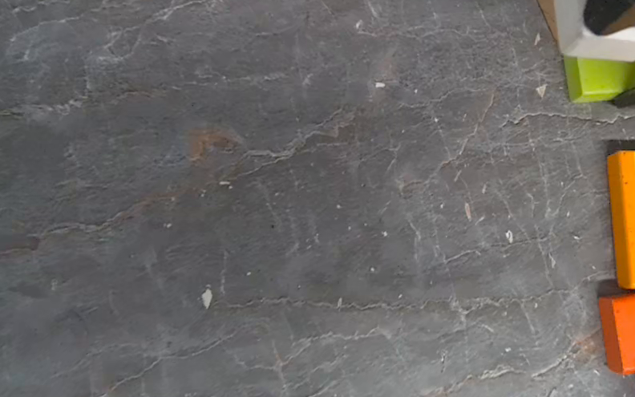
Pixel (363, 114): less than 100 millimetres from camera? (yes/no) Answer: no
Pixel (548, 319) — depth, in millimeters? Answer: Somewhere near 224 millimetres.
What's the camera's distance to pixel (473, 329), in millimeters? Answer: 226 millimetres, roughly.
